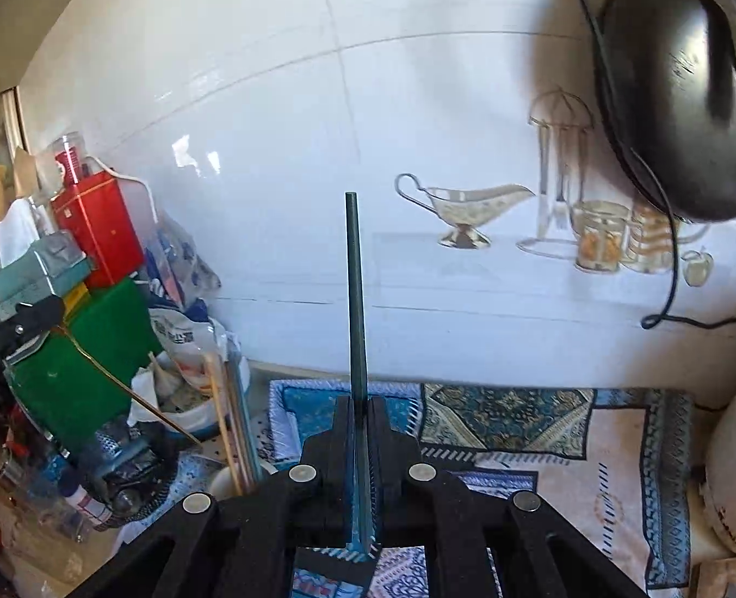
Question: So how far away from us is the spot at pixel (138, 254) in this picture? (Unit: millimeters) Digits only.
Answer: 484

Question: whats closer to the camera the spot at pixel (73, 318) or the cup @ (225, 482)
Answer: cup @ (225, 482)

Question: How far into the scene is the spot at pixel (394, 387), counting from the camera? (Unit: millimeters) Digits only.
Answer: 442

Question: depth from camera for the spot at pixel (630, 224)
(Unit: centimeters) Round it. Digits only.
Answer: 25

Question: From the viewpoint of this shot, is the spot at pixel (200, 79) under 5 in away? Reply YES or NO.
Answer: NO

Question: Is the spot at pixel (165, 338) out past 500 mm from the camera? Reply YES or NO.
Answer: NO

